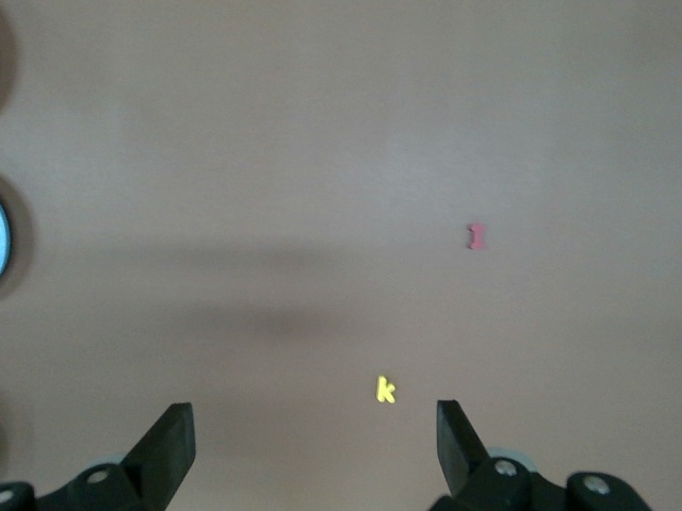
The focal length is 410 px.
(1) Would the point at (526, 160) be more than 32 centimetres from the camera in this shot? Reply YES or NO.
Solution: YES
(2) Would the point at (465, 280) be more than 30 centimetres from the camera in this shot? Reply YES or NO.
Solution: YES
(3) Would the point at (237, 85) be more than 70 centimetres from the camera in this shot? Reply YES or NO.
Solution: NO
(4) Would the point at (309, 209) be more than 100 centimetres from the camera in this shot? Reply YES or NO.
Solution: NO
(5) Would the point at (610, 473) be more than 110 centimetres from the camera in this shot? Reply YES or NO.
Solution: NO
(6) Would the point at (278, 83) be more than 33 centimetres from the camera in this shot? Reply YES or NO.
Solution: YES
(7) Estimate how far from the lens the point at (326, 389) is. I need it in centimeters. Round it. Say it as you would aloud.
Solution: fifty-four centimetres
